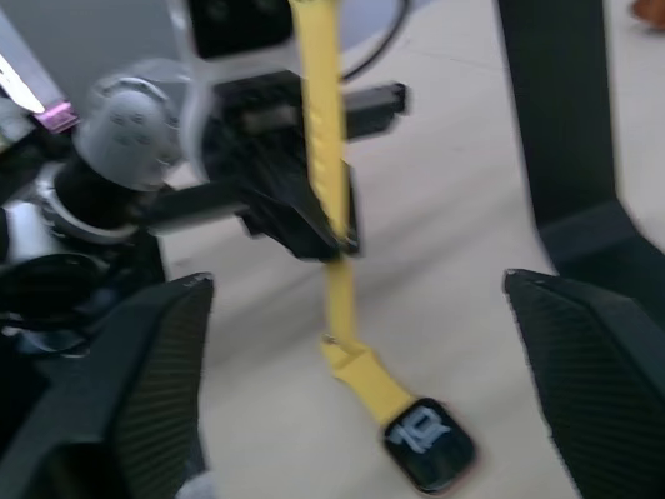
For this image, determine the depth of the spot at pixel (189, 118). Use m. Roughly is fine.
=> 0.21 metres
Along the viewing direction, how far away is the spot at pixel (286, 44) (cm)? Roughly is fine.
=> 20 centimetres
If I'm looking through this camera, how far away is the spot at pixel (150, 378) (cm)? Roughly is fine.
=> 7 centimetres
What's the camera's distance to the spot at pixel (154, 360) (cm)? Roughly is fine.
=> 7 centimetres
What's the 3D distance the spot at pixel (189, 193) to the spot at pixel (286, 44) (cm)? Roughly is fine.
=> 7 centimetres
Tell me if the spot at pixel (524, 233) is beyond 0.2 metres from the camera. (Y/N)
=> Y
